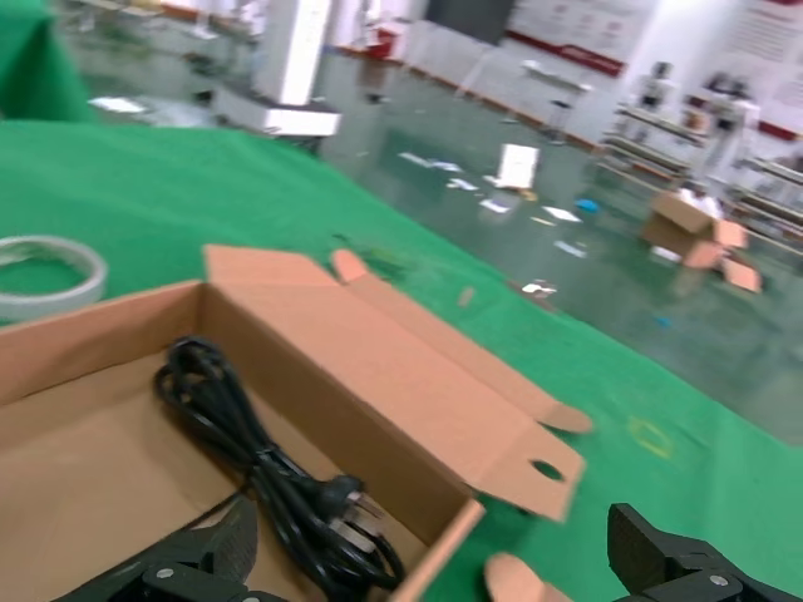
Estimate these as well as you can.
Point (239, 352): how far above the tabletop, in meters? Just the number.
0.016
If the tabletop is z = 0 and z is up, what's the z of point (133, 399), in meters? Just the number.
0.000
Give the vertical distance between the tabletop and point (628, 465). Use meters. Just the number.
0.000
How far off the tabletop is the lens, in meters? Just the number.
0.250
